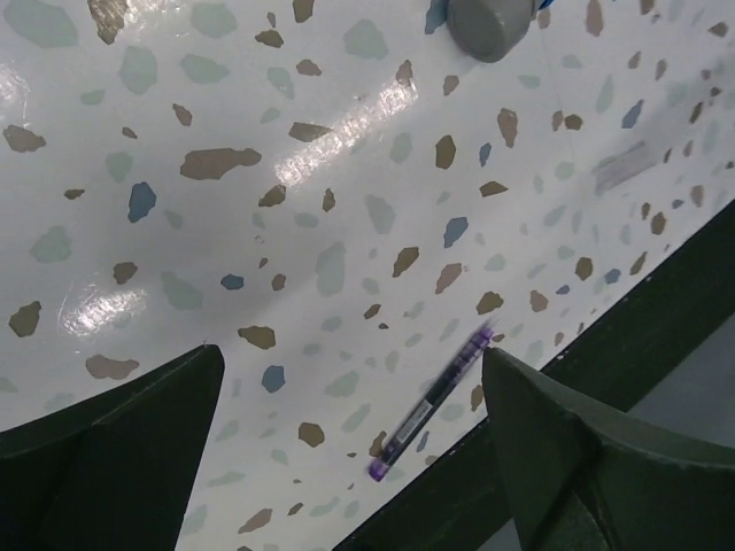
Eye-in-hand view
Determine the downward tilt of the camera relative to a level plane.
58 deg.
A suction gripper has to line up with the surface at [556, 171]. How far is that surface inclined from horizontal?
0 deg.
